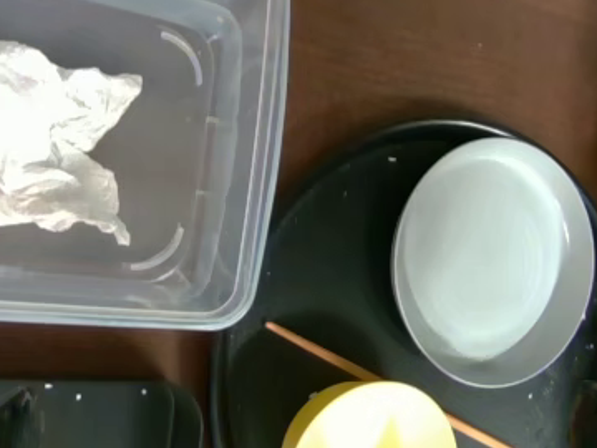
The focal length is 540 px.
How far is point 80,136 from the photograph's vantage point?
30.5 centimetres

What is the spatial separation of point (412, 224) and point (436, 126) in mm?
74

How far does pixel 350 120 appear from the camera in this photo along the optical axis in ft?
1.267

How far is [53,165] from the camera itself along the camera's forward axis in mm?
290

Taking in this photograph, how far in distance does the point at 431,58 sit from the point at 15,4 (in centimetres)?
28.4

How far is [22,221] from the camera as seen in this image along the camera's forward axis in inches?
11.30

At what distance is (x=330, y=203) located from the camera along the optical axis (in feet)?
1.232

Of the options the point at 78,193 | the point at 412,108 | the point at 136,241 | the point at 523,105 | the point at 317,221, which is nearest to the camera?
the point at 78,193

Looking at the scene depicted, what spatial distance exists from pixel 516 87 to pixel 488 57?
0.036 meters

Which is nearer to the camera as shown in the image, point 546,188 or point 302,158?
point 302,158

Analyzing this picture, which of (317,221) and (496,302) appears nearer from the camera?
(317,221)

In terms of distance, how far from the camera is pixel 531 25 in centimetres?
44.9

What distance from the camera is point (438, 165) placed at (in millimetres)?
384

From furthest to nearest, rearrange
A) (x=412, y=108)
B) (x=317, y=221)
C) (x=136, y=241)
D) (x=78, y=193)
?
1. (x=412, y=108)
2. (x=317, y=221)
3. (x=136, y=241)
4. (x=78, y=193)

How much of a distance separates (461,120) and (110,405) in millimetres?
307

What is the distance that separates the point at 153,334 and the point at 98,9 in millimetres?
199

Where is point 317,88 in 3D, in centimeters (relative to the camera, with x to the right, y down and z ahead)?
(1.4, -9.5, 37.8)

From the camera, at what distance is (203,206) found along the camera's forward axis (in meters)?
0.342

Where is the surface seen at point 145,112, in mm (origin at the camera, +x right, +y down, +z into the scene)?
(-94, -69, 332)

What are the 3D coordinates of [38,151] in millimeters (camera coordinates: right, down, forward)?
(-135, -38, 283)

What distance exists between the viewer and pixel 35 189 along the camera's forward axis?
0.916 feet

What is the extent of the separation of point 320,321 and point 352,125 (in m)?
0.140
